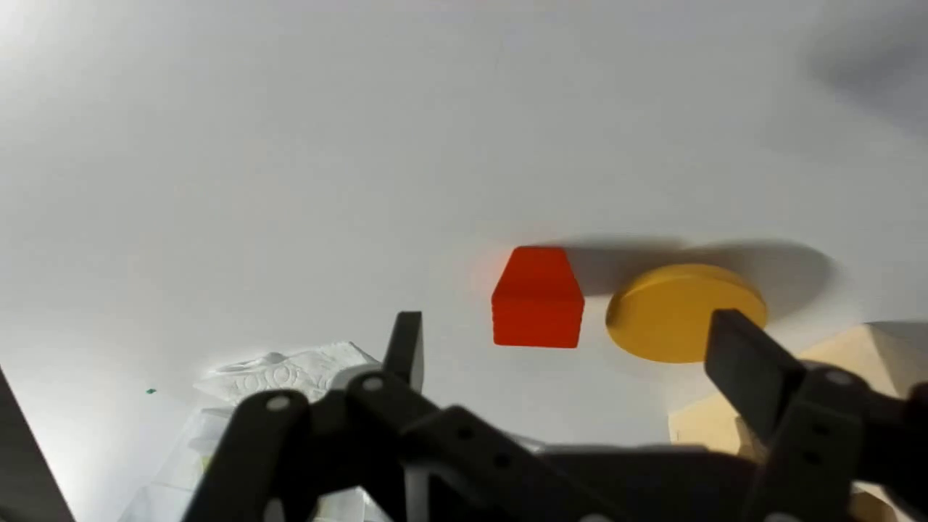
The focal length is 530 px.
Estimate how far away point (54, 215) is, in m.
0.268
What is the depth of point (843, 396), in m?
0.109
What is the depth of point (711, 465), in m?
0.093
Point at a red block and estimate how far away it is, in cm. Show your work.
Pixel: (536, 294)
Endpoints: (535, 346), (540, 247)
Size in the image = √((540 − 535)² + (346 − 247)²) = 99 px
Physical size ≈ 4.8 cm
Distance = focal length × physical size / size in the image = 530 × 4.8 / 99 = 25.7 cm
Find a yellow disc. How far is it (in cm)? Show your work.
Pixel: (658, 314)
Endpoints: (620, 346), (742, 278)
Size in the image = √((742 − 620)² + (346 − 278)²) = 140 px
Physical size ≈ 6.8 cm
Distance = focal length × physical size / size in the image = 530 × 6.8 / 140 = 25.7 cm
